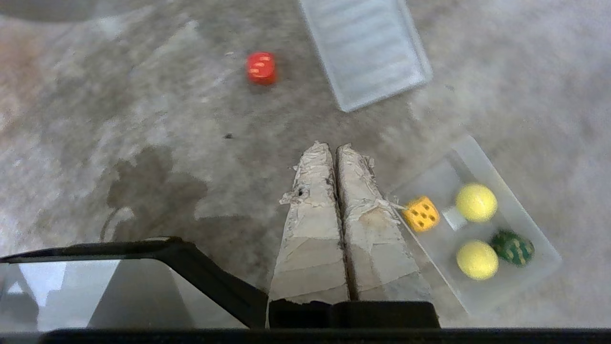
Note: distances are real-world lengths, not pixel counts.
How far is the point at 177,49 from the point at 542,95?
2.363ft

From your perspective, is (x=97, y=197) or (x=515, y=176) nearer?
(x=515, y=176)

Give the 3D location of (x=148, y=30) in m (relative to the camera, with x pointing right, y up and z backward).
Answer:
(-0.326, 0.296, -0.628)

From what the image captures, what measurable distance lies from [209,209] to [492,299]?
0.56 metres

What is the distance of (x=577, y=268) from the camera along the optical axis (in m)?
0.57

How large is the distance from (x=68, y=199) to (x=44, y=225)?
0.08 m

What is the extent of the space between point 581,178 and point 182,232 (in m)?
0.78

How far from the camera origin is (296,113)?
0.60 m

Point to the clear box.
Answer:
(539, 238)

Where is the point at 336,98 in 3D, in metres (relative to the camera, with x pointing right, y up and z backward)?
(0.059, 0.147, -0.595)

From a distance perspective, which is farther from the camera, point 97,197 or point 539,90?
point 97,197

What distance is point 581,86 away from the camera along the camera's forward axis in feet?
1.85

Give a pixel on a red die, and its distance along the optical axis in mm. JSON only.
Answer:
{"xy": [260, 68], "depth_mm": 555}

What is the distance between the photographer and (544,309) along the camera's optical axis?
576 millimetres

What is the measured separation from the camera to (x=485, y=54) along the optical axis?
0.58 meters

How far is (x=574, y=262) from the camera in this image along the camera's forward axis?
22.43 inches

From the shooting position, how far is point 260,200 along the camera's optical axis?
2.014ft

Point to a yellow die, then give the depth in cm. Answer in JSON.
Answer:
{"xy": [420, 214], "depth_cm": 53.8}

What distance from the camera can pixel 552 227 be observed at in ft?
1.88
